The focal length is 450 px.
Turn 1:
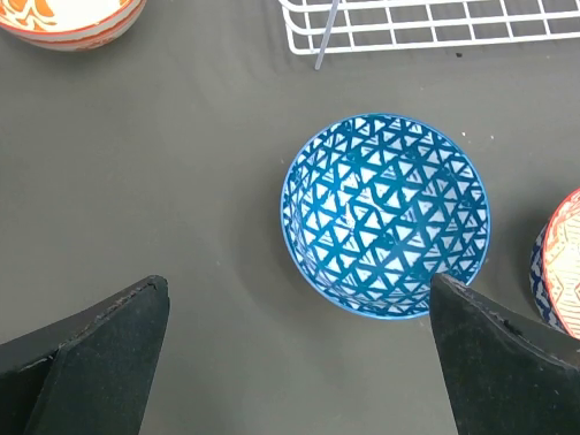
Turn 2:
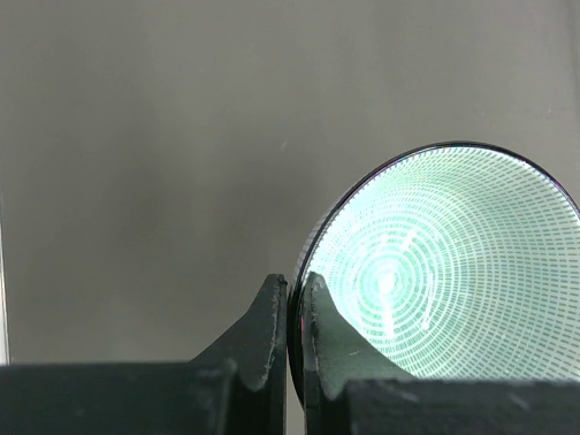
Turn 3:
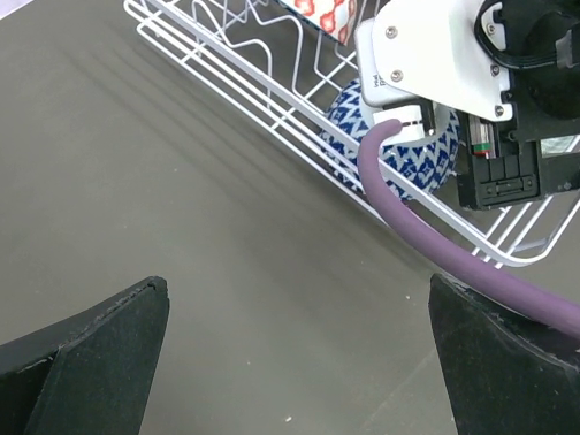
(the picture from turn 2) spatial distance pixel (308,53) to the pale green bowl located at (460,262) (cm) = 14.4
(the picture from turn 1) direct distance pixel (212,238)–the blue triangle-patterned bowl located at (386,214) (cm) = 11.5
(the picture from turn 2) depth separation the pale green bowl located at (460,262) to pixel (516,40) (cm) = 11.3
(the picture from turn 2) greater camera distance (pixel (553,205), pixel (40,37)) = pixel (40,37)
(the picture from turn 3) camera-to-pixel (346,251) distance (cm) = 36.9
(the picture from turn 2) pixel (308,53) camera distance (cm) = 25.2
